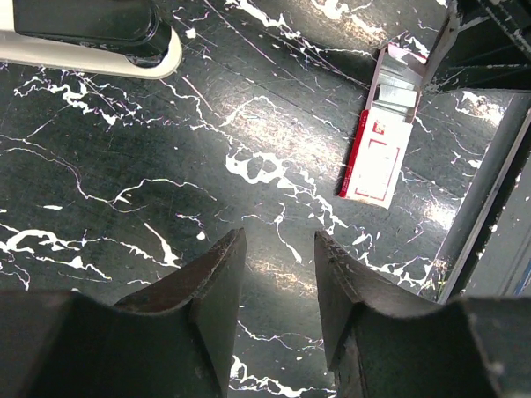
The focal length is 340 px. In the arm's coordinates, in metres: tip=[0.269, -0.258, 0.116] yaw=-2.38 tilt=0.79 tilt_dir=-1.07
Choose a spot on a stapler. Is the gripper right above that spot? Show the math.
Stapler: at (71, 25)
Going straight down, the gripper lands at: (243, 205)
Gap right in the picture ≈ -0.089 m
Gap up in the picture ≈ 0.095 m
Picture right, in the arm's axes = (cos(yaw), sin(yaw)) = (cos(-2.38), sin(-2.38)) = (-0.724, -0.690)
Picture up, in the arm's axes = (-sin(yaw), cos(yaw)) = (0.690, -0.724)
Move = gap right × picture right + gap up × picture up = -0.089 × (-0.724, -0.690) + 0.095 × (0.690, -0.724) = (0.130, -0.007) m
Goal = tip + move = (0.269, -0.258) + (0.130, -0.007) = (0.399, -0.265) m
Length of the move = √(0.130² + (-0.007)²) = 0.130 m
Lined up (within 0.02 m)? 0.130 ≥ 0.02, so no
